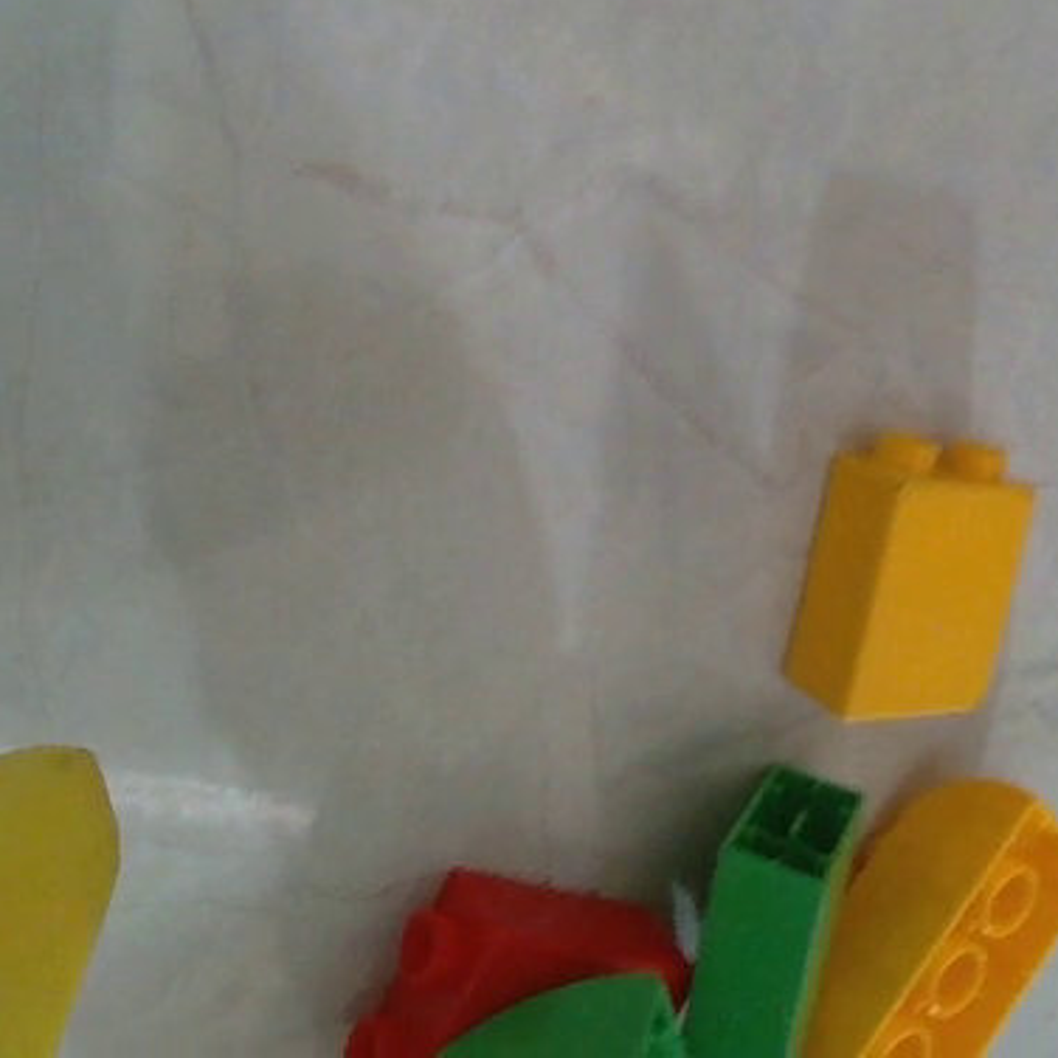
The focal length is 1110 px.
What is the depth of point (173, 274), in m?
0.118
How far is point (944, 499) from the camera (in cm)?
16.5
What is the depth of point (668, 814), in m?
0.172
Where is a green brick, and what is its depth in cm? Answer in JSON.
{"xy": [603, 1017], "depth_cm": 13.9}
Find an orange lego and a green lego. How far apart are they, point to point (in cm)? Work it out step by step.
Orange lego: at (921, 521), depth ≈ 16.4 cm
Green lego: at (783, 859), depth ≈ 16.0 cm
Difference across the image ≈ 5.3 cm
Depth difference = 16.4 − 16.0 = 0.4 cm
Distance = √(difference across the image² + depth difference²) = √(5.3² + 0.4²) = 5.3 cm
